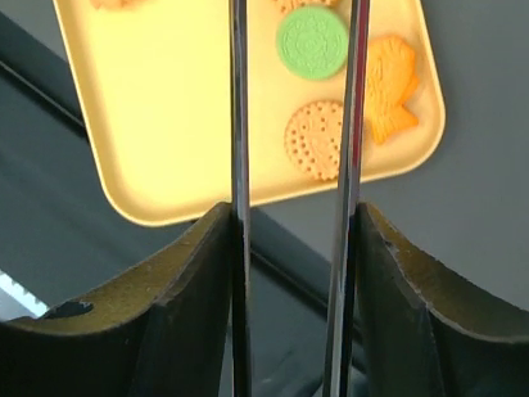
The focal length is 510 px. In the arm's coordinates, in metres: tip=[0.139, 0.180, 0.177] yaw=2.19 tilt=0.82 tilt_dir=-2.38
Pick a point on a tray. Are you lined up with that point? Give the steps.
Tray: at (148, 61)
Spot straight below the gripper: (333, 159)
Error right in the image ≈ -0.122 m
Error up in the image ≈ 0.059 m
Image right, in the arm's axes = (cos(yaw), sin(yaw)) = (cos(2.19), sin(2.19)) = (-0.580, 0.814)
Image up, in the arm's axes = (-sin(yaw), cos(yaw)) = (-0.814, -0.580)
Move = error right × image right + error up × image up = -0.122 × (-0.580, 0.814) + 0.059 × (-0.814, -0.580) = (0.023, -0.134) m
Goal = tip + move = (0.139, 0.180) + (0.023, -0.134) = (0.162, 0.046) m
Distance to move = √(0.023² + (-0.134)²) = 0.136 m
Lined up (within 0.02 m)? 0.136 ≥ 0.02, so no
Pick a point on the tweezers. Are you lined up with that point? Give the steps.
Tweezers: at (239, 260)
Spot straight below the gripper: (333, 159)
Error right in the image ≈ -0.012 m
Error up in the image ≈ -0.010 m
Image right, in the arm's axes = (cos(yaw), sin(yaw)) = (cos(2.19), sin(2.19)) = (-0.580, 0.814)
Image up, in the arm's axes = (-sin(yaw), cos(yaw)) = (-0.814, -0.580)
Move = error right × image right + error up × image up = -0.012 × (-0.580, 0.814) + (-0.010) × (-0.814, -0.580) = (0.015, -0.004) m
Goal = tip + move = (0.139, 0.180) + (0.015, -0.004) = (0.154, 0.176) m
Distance to move = √(0.015² + (-0.004)²) = 0.016 m
Lined up (within 0.02 m)? 0.016 < 0.02, so yes
